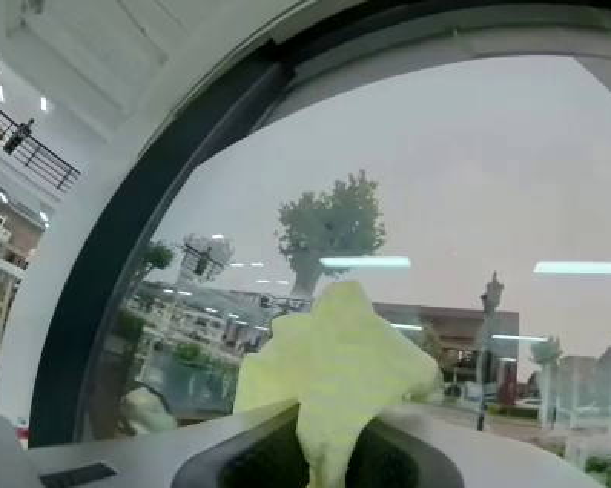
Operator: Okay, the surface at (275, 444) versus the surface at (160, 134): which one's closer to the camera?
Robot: The surface at (275, 444).
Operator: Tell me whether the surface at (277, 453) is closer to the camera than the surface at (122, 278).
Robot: Yep.
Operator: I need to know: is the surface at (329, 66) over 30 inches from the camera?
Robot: Yep.
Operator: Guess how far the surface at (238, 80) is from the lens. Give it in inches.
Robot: 34.8 inches.
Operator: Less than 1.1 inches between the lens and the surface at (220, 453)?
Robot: Nope.
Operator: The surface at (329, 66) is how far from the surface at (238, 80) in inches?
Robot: 17.0 inches.
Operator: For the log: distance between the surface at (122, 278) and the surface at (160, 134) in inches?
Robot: 17.3 inches.
